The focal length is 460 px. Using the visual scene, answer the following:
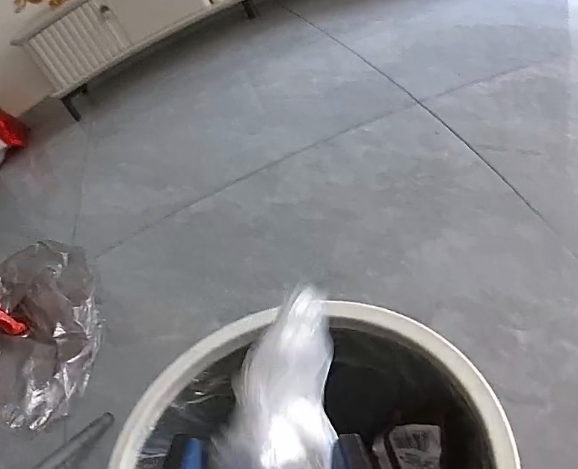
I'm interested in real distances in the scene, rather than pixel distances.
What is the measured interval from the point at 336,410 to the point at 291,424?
0.793 feet

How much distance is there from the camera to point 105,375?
0.66 meters

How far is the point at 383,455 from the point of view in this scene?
0.27 meters

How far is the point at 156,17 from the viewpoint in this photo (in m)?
1.40

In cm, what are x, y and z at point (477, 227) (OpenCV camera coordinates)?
(26.6, -1.9, 62.0)

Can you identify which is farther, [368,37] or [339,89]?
[368,37]

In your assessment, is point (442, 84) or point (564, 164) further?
point (442, 84)

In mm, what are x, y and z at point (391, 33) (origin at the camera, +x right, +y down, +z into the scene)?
(273, -548, 1139)

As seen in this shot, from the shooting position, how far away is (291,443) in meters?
0.10

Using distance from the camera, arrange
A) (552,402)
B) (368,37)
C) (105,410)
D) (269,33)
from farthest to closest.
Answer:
(269,33) > (368,37) > (105,410) > (552,402)

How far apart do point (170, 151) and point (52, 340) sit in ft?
3.31

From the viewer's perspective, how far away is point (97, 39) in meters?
1.38

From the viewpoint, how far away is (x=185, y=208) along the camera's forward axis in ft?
2.89

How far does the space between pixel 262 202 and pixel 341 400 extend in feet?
1.73

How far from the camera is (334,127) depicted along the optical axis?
899 millimetres

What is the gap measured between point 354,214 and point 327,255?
0.280 ft

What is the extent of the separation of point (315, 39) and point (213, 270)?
82.6 cm

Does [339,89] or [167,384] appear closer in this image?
[167,384]

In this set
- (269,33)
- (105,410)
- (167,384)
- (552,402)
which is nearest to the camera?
(167,384)

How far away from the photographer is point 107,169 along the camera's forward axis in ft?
3.72

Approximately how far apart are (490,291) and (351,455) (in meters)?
0.51

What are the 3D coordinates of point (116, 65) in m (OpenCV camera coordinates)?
(-0.641, -0.679, 1.612)

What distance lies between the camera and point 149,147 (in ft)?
3.68
